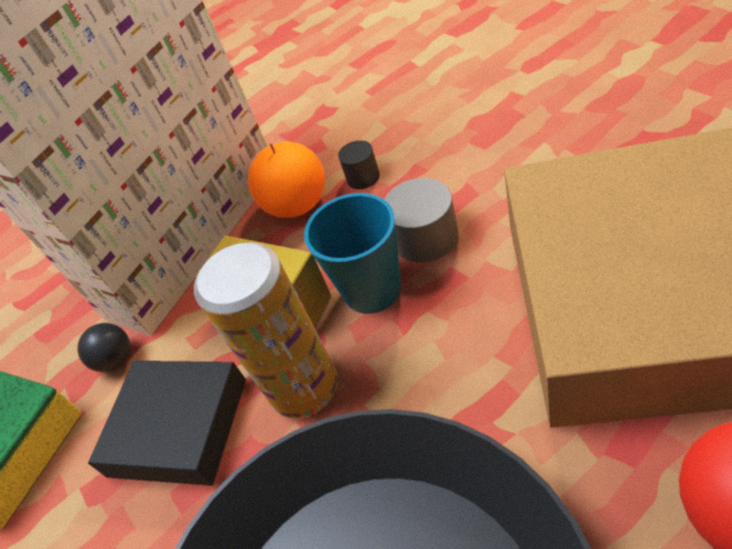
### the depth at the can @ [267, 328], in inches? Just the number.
14.8

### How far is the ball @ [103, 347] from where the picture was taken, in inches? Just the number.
19.7

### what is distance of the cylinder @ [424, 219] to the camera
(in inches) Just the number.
19.4

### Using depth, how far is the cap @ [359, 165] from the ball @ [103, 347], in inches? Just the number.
10.3

